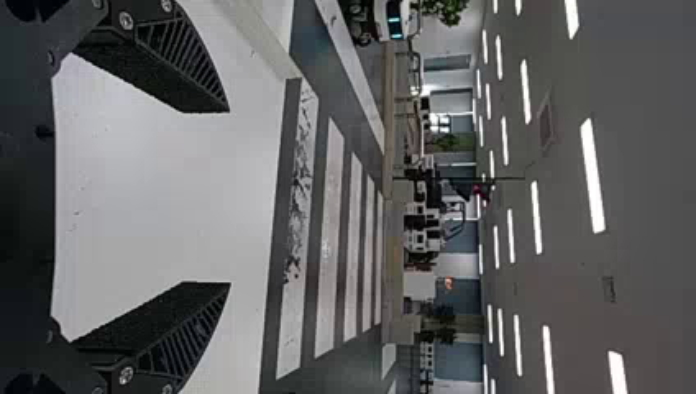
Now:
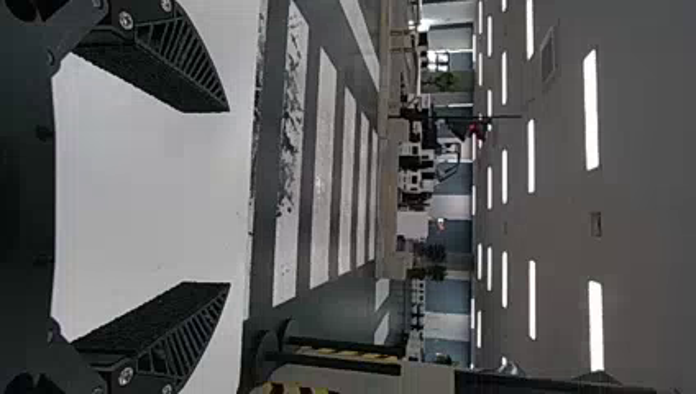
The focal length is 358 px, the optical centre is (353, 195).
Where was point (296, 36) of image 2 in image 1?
[306, 109]
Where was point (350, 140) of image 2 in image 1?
[356, 202]
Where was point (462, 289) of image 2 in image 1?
[473, 354]
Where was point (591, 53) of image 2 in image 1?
[587, 121]
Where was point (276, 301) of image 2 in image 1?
[280, 373]
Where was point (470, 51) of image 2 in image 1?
[470, 114]
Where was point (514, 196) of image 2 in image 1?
[522, 256]
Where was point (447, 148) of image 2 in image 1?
[452, 207]
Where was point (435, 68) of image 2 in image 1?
[437, 129]
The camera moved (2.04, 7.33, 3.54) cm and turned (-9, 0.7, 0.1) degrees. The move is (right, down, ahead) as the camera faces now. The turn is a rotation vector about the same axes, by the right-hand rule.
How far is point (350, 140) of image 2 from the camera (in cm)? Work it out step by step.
In image 1: (356, 202)
Lens distortion: small
With the camera's turn undone = (356, 202) rotated by (9, -0.7, -0.1) degrees = (352, 145)
Parallax in y = 145 - 140 = 5 px, too small to triangulate
Depth ≈ 453.9 cm
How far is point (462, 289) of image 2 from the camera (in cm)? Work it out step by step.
In image 1: (473, 354)
Lens distortion: small
With the camera's turn undone = (473, 354) rotated by (9, -0.7, -0.1) degrees = (462, 290)
Parallax in y = 290 - 289 = 1 px, too small to triangulate
Depth ≈ 1422.0 cm
